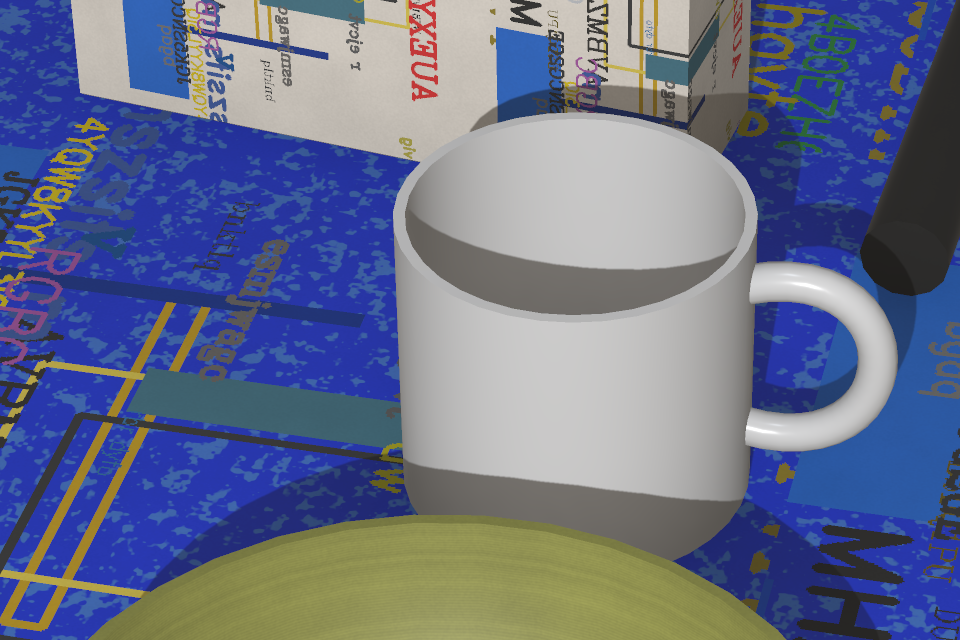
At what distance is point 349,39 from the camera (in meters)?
1.060

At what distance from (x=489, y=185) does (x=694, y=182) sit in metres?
0.053

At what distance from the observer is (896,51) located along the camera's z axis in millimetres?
1121

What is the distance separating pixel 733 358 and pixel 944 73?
18.8cm

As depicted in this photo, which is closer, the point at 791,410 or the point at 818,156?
the point at 791,410

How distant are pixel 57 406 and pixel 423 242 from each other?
117 millimetres

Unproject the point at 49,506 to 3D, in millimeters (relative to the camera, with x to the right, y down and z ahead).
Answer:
(-111, 48, 954)

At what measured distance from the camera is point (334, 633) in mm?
858

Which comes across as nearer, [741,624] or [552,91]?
[741,624]

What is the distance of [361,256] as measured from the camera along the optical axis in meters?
1.041

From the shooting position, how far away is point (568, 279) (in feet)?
3.213

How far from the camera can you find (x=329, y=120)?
108.0cm

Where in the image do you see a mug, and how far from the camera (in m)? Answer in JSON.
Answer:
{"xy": [607, 385], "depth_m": 0.891}

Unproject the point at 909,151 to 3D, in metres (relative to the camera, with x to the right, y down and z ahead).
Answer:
(0.121, -0.047, 1.036)

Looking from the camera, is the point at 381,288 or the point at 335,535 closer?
the point at 335,535

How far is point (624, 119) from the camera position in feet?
3.111

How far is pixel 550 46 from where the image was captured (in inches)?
40.76

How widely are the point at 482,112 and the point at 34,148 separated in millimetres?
136
